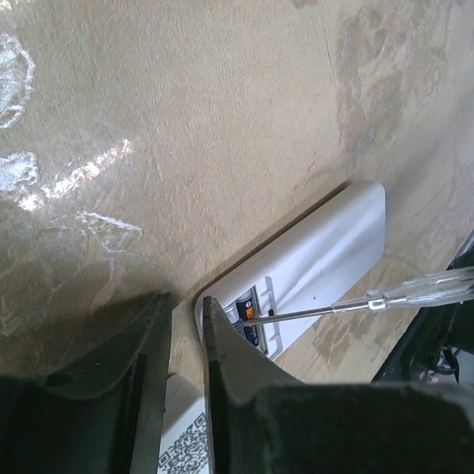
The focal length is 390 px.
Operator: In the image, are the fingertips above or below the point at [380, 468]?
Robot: above
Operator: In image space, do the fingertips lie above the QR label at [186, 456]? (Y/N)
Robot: Y
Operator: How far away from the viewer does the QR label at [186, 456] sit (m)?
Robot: 0.153
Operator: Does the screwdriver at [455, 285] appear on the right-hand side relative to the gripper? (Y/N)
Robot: Y
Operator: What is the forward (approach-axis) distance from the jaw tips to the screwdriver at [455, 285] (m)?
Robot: 0.011
